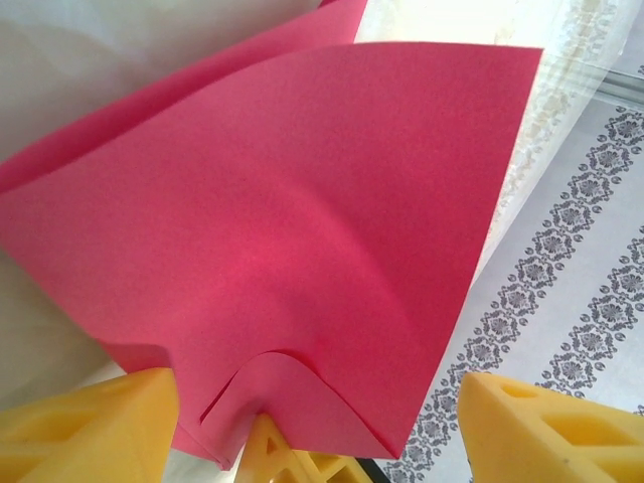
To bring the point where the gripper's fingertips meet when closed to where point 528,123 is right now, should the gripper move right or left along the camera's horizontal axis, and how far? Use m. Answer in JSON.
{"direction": "right", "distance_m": 0.186}

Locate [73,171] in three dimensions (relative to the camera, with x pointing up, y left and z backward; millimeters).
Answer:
(12, 39, -63)

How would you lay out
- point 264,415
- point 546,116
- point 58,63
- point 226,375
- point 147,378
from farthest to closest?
point 546,116 → point 264,415 → point 226,375 → point 147,378 → point 58,63

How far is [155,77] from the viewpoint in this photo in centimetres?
7.1

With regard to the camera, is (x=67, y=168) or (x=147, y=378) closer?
(x=67, y=168)

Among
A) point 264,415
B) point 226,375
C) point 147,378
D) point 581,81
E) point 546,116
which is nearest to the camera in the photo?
point 147,378

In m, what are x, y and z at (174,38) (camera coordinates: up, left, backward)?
(0.037, 0.025, -0.070)

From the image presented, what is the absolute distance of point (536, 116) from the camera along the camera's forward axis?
0.357m

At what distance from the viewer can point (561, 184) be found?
0.721 meters

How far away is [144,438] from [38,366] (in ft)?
0.095

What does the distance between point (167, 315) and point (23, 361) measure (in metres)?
0.029

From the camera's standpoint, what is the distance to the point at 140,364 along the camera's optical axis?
0.296ft

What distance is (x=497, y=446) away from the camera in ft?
0.246

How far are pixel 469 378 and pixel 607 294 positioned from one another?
757mm

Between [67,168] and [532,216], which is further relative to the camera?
[532,216]

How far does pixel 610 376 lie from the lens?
66.2 cm

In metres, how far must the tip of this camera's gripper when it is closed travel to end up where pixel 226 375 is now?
0.035

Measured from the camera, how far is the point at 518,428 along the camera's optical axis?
67mm

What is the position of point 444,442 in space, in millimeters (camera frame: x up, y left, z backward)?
(-381, -248, -758)

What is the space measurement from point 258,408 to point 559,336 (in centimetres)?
72.8

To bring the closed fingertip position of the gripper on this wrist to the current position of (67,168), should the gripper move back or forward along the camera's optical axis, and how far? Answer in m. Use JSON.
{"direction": "back", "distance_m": 0.032}

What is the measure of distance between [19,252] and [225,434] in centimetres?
9.7

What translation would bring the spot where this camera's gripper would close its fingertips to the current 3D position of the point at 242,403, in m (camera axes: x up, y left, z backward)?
(-0.018, 0.025, -0.037)

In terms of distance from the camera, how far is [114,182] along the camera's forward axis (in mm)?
69

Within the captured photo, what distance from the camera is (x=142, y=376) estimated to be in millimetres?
84

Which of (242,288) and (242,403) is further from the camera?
(242,403)
